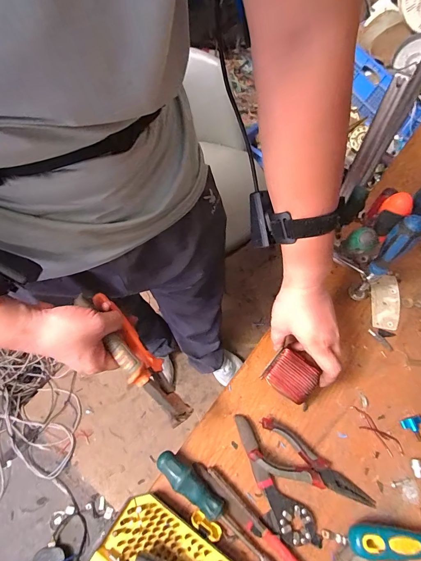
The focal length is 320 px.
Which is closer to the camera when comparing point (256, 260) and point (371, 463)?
point (371, 463)

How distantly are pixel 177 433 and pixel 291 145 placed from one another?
1015 millimetres

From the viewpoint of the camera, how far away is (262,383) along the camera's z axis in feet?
1.523

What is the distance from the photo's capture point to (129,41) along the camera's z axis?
212 mm

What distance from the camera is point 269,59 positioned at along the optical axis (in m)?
0.256

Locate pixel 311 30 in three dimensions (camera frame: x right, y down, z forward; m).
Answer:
(0.074, -0.184, 0.232)

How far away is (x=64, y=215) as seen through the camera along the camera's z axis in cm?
35.4

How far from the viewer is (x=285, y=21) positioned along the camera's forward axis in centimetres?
22.9

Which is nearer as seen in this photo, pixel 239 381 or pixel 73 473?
pixel 239 381

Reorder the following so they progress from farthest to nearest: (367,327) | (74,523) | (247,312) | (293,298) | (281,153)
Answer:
(247,312), (74,523), (367,327), (293,298), (281,153)

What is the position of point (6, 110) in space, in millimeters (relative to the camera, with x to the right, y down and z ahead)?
(-140, -117, 217)

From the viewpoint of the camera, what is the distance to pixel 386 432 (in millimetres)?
429

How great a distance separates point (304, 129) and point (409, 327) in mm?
386

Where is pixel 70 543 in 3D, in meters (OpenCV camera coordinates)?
(-0.428, 0.806, 0.966)

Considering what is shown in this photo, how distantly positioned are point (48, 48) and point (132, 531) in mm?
459

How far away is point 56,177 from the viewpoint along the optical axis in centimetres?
30.6

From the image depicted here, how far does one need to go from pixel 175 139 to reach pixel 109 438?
3.389ft

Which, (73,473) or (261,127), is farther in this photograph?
(73,473)

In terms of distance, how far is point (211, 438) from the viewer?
1.400 feet

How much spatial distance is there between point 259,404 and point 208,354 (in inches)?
25.18

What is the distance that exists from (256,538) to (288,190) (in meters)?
0.398

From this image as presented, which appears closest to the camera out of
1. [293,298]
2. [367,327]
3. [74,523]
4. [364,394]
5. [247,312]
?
[293,298]

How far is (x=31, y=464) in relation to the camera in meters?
1.070
